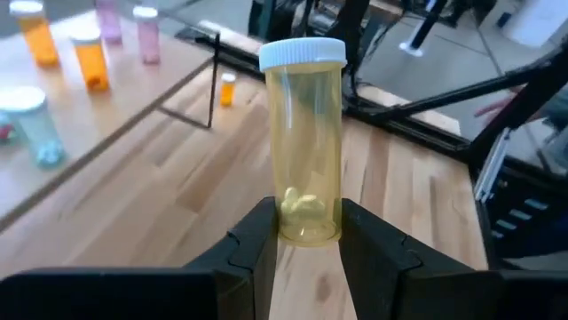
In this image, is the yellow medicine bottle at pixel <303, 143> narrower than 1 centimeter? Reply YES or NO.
NO

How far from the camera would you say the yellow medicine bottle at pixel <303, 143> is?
Looks like 9.3 centimeters.

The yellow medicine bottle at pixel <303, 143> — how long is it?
close to 6.7 centimeters

